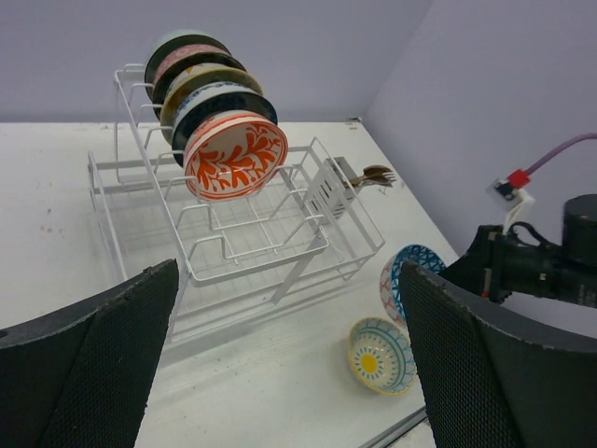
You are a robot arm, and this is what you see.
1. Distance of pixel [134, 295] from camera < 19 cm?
yes
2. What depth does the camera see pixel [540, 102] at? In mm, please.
Looks like 728 mm.
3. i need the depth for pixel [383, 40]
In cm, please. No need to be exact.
Estimated at 89 cm.
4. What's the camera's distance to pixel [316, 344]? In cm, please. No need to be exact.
Pixel [316, 344] sits about 60 cm away.
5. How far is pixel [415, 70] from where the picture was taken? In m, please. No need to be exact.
Close to 0.94 m.
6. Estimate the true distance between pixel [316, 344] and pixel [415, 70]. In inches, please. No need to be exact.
Somewhere around 29 in.
